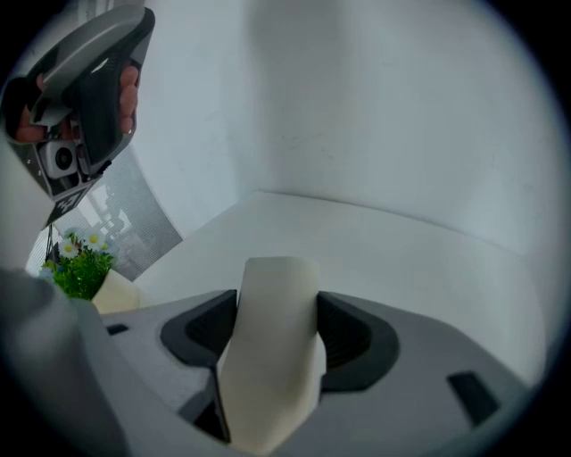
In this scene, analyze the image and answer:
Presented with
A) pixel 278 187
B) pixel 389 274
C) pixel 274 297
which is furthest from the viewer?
pixel 278 187

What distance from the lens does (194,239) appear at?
0.259 metres

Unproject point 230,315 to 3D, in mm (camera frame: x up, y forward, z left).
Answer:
(-60, 78, 37)

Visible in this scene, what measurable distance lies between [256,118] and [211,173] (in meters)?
0.292

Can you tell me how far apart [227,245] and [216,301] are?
0.173 metres

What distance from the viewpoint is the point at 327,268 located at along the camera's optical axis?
0.551 feet

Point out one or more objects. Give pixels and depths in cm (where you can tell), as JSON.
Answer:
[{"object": "small potted plant", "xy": [78, 270]}, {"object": "tabletop", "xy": [384, 246], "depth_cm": 17.2}]

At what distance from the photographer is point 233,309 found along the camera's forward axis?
0.082 meters

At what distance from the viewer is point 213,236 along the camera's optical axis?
0.254 m

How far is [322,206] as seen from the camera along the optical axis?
0.262 metres

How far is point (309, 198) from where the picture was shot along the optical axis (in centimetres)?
28.9

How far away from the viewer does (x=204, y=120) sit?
0.342 m

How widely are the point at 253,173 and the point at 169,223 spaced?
1270mm

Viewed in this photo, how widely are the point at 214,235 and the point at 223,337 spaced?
0.225 metres

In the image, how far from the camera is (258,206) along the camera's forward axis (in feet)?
1.005

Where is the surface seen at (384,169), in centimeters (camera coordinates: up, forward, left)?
(10.0, 19.4, -17.2)

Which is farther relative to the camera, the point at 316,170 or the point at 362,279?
the point at 316,170

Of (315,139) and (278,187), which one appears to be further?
(278,187)
